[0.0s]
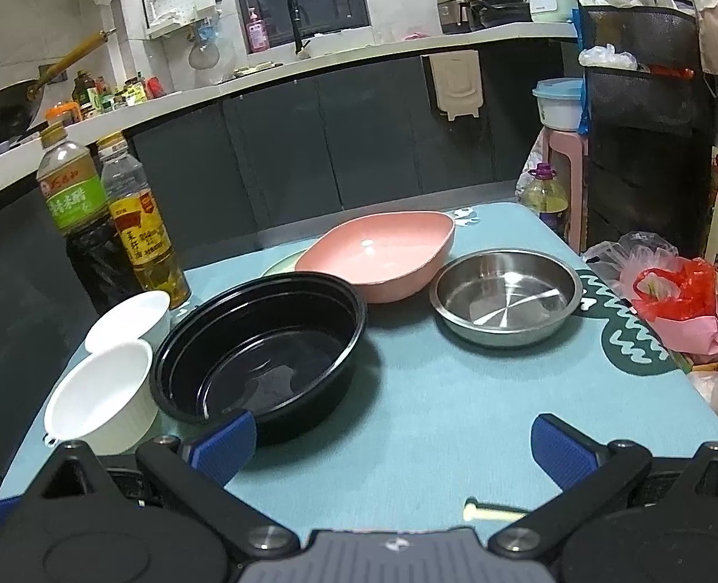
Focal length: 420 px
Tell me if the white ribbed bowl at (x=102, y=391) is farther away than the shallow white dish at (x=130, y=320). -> no
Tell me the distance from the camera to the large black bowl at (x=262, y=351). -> 35.5 centimeters
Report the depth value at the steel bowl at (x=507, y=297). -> 34.6 centimeters
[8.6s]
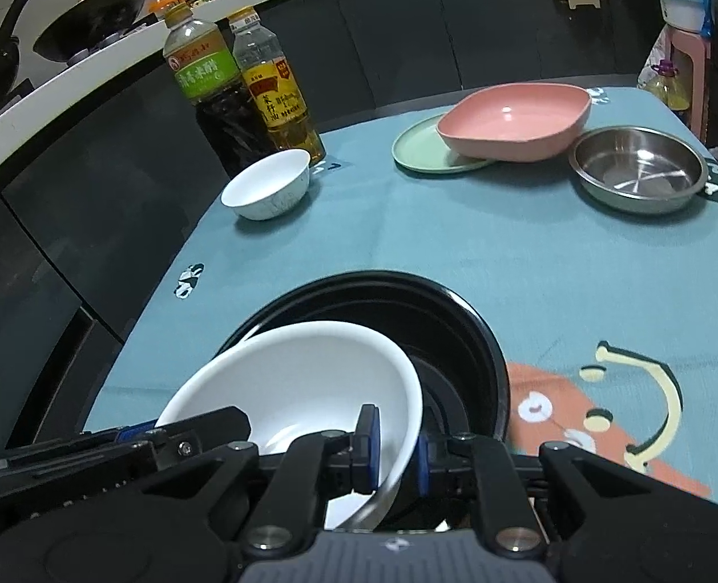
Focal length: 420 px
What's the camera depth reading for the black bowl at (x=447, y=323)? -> 21.6 centimeters
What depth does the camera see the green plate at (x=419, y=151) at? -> 43.5 centimeters
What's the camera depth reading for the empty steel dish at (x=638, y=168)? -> 30.4 centimeters
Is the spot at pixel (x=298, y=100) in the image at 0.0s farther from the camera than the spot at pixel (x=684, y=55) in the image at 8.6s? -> yes
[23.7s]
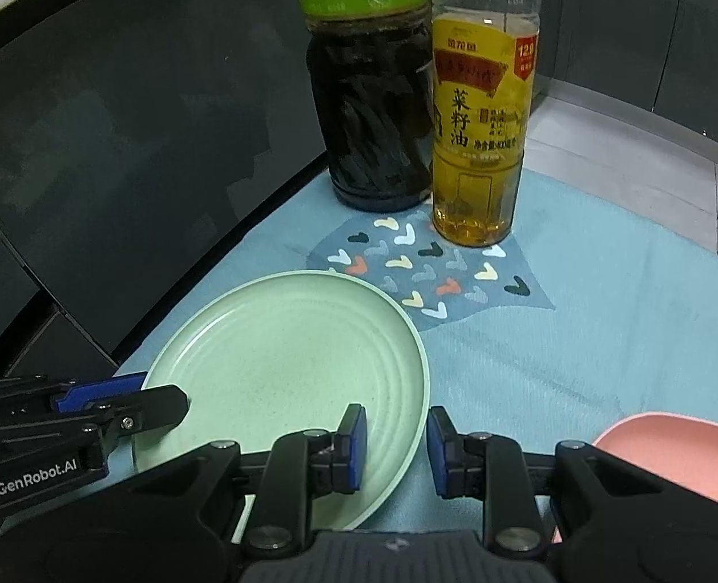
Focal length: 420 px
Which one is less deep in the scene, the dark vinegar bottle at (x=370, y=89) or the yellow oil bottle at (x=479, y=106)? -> the yellow oil bottle
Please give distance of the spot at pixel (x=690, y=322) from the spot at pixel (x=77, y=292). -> 46.4 centimeters
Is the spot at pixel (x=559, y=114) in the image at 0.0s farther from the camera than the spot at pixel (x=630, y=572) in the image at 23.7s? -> yes
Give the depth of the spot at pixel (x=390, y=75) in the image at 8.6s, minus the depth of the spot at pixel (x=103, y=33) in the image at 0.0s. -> 100.3 centimeters
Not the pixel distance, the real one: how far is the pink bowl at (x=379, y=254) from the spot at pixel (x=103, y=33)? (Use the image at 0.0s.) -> 78.2 centimeters
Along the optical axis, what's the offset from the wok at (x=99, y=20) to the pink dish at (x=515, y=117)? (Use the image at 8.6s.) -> -27.4 centimeters
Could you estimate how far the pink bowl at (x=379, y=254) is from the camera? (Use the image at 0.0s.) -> 43.5 centimeters
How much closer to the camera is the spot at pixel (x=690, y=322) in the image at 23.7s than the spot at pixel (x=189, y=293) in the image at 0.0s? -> 28.6 centimeters
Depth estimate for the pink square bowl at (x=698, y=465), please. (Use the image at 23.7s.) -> 14.4 centimeters
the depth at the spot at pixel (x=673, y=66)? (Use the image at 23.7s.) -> 95.9 centimeters
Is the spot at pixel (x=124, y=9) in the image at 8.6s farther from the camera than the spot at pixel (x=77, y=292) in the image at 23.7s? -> yes
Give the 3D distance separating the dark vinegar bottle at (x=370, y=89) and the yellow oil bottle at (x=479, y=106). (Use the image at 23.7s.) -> 6.9 centimeters
